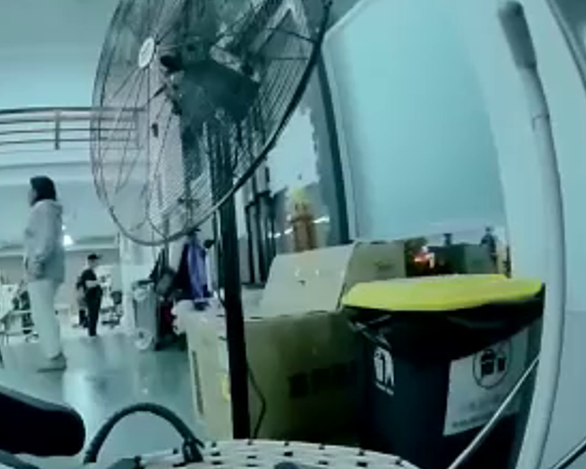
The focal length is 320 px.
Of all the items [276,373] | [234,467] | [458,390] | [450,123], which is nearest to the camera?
[234,467]

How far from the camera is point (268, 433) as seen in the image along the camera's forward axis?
813mm

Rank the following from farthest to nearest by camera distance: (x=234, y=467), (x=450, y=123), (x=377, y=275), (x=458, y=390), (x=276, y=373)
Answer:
(x=450, y=123) → (x=377, y=275) → (x=276, y=373) → (x=458, y=390) → (x=234, y=467)

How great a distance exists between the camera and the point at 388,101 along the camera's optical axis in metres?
1.549

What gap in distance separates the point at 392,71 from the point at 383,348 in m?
1.326

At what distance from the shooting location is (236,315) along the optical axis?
608mm

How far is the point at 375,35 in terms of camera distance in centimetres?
157.7

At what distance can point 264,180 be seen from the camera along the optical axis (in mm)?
2381

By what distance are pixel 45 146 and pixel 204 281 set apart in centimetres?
353.8

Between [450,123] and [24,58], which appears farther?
[24,58]

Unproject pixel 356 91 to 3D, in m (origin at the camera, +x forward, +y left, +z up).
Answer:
(1.708, -0.339, 0.741)

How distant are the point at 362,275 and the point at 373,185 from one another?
68.4 cm

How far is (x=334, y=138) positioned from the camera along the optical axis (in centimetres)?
177.5

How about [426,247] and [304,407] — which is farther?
[426,247]

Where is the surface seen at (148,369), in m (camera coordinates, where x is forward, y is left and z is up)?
(2.062, 1.045, -0.978)

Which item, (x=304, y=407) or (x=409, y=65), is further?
(x=409, y=65)

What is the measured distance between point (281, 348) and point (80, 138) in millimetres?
4962

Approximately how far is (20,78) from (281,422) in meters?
5.931

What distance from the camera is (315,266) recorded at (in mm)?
1198

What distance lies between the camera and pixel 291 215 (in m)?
1.451

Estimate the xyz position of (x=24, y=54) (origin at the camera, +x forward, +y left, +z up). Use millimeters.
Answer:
(3880, 3969, 3155)

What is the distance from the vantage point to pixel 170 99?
0.621 metres

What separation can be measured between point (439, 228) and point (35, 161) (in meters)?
4.808
